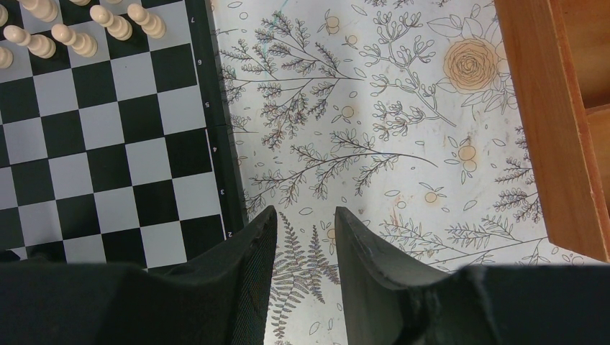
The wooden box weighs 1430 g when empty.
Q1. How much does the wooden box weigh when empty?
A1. 1430 g

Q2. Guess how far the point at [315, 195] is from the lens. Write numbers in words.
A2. two hundred forty millimetres

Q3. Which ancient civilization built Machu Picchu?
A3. The Inca

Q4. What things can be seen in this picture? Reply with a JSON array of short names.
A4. ["checkered board", "pale game pieces", "patterned tablecloth", "wooden box", "black gripper fingers"]

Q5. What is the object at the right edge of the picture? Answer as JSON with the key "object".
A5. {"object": "wooden box"}

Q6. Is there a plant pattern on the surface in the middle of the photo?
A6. Yes, there is.

